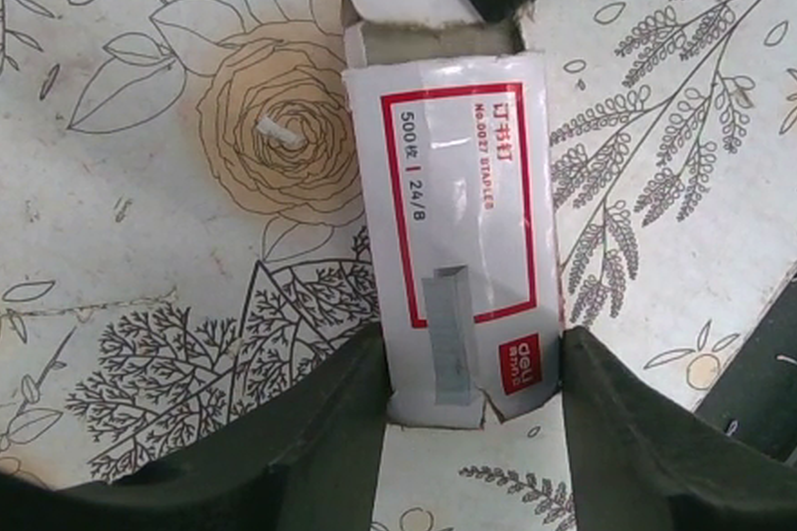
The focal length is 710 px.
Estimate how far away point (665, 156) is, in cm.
15.2
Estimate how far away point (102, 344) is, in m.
0.146
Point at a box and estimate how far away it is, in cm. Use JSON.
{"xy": [447, 100], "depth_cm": 12.5}
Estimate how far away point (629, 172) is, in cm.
15.1
